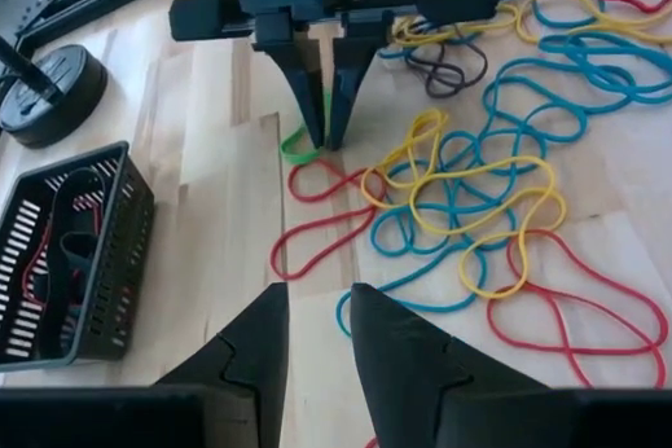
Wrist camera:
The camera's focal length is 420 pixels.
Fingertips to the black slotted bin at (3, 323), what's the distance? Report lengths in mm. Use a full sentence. The distance from the fingertips to the black slotted bin at (3, 323) is 277 mm.
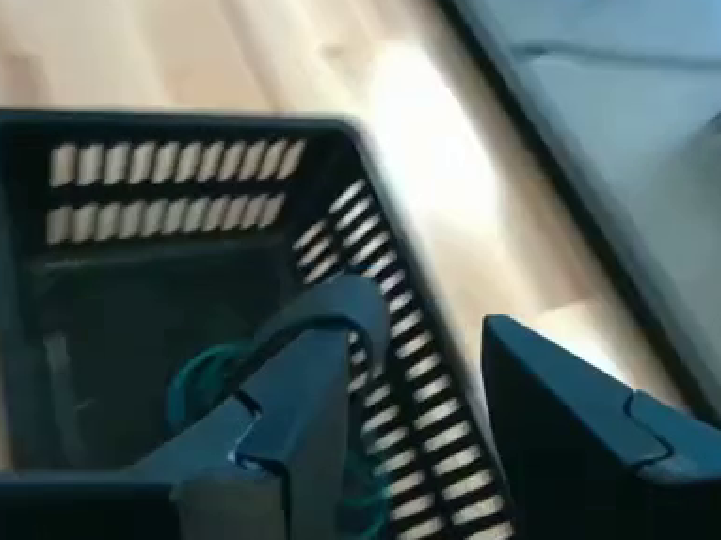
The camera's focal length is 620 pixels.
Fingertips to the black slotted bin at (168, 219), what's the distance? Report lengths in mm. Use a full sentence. The distance from the fingertips to the black slotted bin at (168, 219) is 119 mm.
